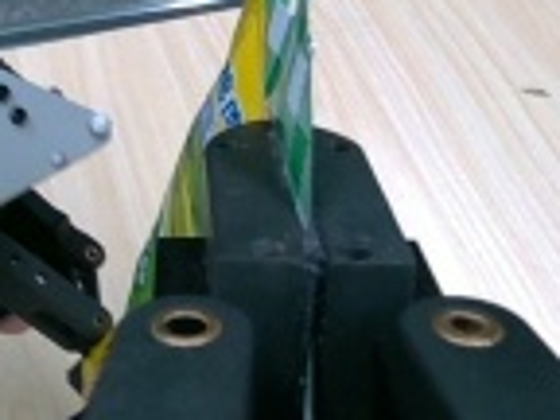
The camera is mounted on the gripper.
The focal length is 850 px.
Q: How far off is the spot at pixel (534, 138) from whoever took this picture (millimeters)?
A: Its depth is about 466 millimeters.
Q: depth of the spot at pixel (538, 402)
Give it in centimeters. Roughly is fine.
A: Somewhere near 7 centimeters.
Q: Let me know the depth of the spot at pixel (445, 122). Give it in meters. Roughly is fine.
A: It's about 0.46 meters away.
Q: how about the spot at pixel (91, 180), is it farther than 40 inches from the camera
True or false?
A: false
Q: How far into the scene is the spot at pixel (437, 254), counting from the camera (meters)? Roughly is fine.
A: It's roughly 0.41 meters from the lens.
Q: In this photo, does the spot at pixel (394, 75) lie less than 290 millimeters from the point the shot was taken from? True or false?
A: false
